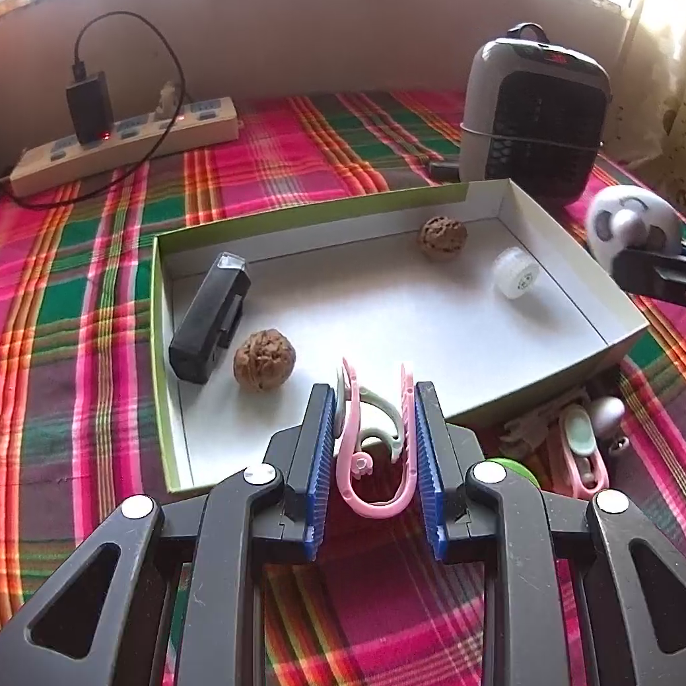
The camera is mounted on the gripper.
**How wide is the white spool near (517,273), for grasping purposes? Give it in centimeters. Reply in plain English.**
The white spool near (517,273) is approximately 3.0 centimeters in width.

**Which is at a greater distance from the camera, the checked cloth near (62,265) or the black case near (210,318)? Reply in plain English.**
When the checked cloth near (62,265) and the black case near (210,318) are compared by camera distance, the farther is the checked cloth.

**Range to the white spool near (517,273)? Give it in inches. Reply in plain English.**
Looking through the camera, the white spool near (517,273) is about 8.8 inches away.

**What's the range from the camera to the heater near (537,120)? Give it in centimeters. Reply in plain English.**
The range from the camera to the heater near (537,120) is 26.1 centimeters.

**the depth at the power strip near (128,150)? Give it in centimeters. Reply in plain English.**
The depth of the power strip near (128,150) is 32.6 centimeters.

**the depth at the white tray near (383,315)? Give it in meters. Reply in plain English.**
In camera coordinates, the white tray near (383,315) has a depth of 0.222 meters.

